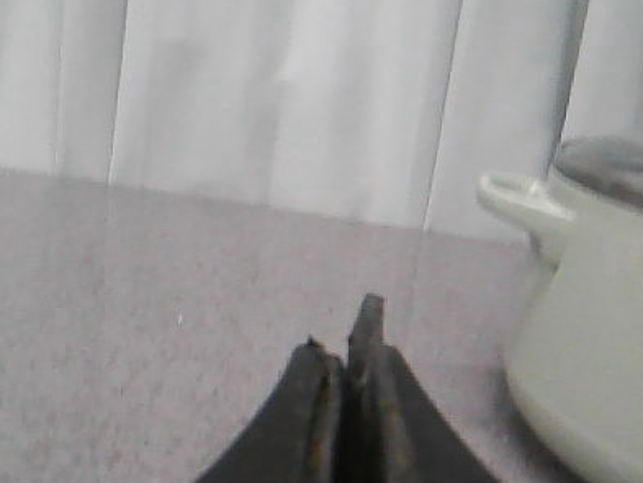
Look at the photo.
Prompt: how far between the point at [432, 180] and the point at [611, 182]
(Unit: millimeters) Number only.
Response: 453

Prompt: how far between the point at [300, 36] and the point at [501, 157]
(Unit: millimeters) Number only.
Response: 226

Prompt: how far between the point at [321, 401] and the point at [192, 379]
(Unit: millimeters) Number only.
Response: 323

